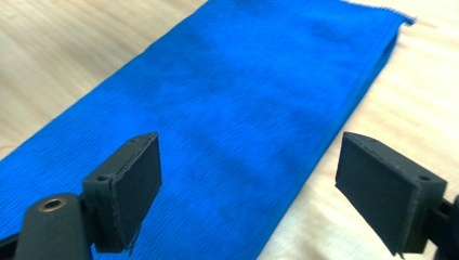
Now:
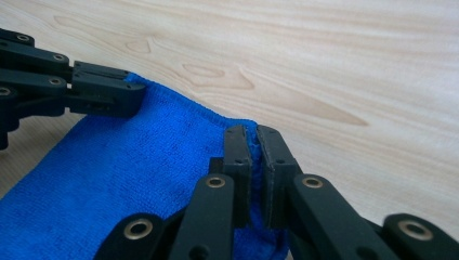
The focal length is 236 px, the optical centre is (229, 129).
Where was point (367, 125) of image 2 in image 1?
[436, 28]
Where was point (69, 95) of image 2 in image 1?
moved
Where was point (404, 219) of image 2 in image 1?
on the gripper
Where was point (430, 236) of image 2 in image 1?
on the gripper
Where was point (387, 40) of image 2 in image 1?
out of view
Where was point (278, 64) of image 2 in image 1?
out of view
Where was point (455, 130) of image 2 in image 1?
out of view
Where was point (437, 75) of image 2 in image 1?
out of view
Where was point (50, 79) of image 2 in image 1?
out of view
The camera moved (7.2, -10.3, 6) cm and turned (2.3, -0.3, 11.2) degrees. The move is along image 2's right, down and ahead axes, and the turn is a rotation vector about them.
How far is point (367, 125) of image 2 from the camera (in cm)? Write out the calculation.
In image 1: (436, 28)
Lens distortion: small
With the camera's turn undone = (436, 28) rotated by (-2.3, 0.3, -11.2) degrees = (412, 1)
Disparity in y = 1 - 125 = -124 px
Pixels from centre = 1 - 129 = -128 px
Depth = (focal length × move down - pixels from centre × move ahead) / disparity = (236 × (-10.3) - (-128) × 6) / (-124) = (-2430.8 - (-768)) / (-124) = -1662.8 / (-124) = 13.4 cm
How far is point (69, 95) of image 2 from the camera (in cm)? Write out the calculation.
In image 1: it moved, so can't triangulate
Depth by eye ≈ 12.5 cm
